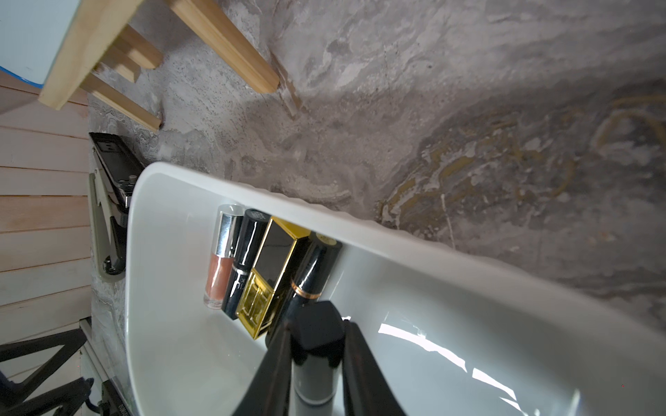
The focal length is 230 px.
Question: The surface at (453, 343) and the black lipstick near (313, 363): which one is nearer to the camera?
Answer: The black lipstick near (313, 363), I think.

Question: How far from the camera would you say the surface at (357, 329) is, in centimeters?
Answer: Roughly 8.6cm.

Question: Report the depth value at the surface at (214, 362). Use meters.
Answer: The depth is 0.194m.

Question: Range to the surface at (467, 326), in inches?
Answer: That's 4.0in.

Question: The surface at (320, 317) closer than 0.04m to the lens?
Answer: No

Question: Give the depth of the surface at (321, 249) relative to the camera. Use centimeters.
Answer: Its depth is about 12.2cm.

